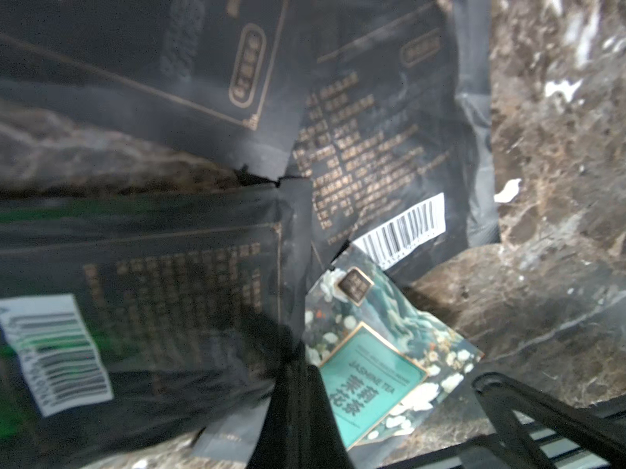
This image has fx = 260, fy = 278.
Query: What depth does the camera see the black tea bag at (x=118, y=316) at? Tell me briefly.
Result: Maybe 65 millimetres.
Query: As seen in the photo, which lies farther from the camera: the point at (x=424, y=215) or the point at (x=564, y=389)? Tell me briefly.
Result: The point at (x=564, y=389).
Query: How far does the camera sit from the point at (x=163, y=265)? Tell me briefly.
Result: Estimated at 65 millimetres.
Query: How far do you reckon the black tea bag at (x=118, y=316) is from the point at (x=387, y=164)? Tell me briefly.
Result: Just about 84 millimetres.
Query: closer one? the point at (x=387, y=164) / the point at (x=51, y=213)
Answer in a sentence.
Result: That's the point at (x=51, y=213).
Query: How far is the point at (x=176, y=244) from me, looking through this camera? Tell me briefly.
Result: 64 millimetres or so.
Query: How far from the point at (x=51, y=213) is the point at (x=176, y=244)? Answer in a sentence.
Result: That's roughly 25 millimetres.
